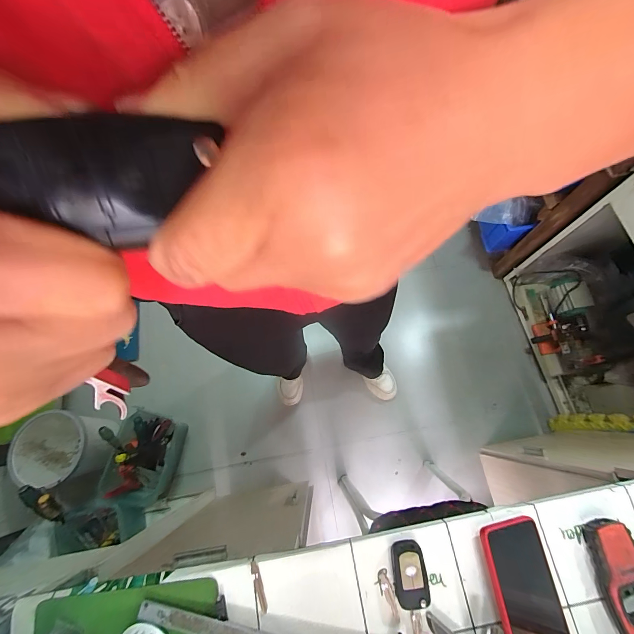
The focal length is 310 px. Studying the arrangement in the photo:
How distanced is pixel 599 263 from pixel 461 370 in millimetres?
603

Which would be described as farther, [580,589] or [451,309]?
[451,309]

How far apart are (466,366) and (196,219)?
4.437 ft

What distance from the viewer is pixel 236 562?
0.380 m

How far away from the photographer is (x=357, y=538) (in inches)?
15.16

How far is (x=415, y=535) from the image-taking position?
38.0 centimetres

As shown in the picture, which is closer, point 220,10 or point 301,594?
point 220,10

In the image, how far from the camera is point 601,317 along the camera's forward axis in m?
1.093

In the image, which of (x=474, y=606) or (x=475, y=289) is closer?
(x=474, y=606)

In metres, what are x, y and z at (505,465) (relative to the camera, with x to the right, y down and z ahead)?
(0.522, 0.412, 0.871)

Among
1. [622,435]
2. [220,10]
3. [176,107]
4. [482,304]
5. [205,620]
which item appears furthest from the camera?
[482,304]

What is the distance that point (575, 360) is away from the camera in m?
0.997

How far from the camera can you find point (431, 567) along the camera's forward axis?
371 mm

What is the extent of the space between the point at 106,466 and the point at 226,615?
2.600ft

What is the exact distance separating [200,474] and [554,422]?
3.903ft

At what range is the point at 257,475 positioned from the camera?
1.097 m

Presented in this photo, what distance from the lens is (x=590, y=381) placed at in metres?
1.059

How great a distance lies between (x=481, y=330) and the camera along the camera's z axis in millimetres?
1297

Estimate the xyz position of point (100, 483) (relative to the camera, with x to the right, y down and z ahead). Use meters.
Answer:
(-0.626, 0.481, 0.906)

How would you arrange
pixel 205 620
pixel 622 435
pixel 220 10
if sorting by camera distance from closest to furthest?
pixel 220 10 < pixel 205 620 < pixel 622 435

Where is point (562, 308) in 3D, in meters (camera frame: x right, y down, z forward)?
(0.826, -0.030, 1.057)

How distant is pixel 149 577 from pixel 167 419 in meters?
0.699

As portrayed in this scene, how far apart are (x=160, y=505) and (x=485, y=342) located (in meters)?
1.304
